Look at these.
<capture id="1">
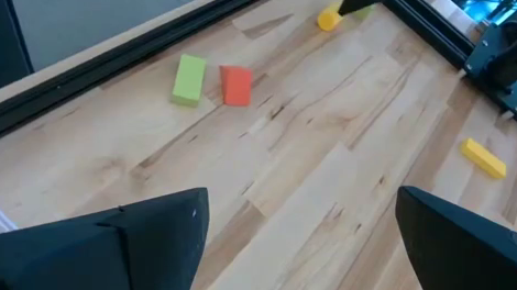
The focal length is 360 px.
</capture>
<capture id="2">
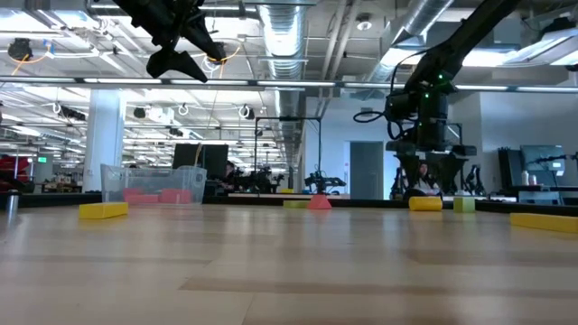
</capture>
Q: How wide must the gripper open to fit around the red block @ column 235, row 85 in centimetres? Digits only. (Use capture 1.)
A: 3.7
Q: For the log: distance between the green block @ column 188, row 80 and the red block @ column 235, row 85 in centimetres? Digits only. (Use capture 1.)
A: 5.6
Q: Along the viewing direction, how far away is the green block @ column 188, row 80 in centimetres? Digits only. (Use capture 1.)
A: 40.1
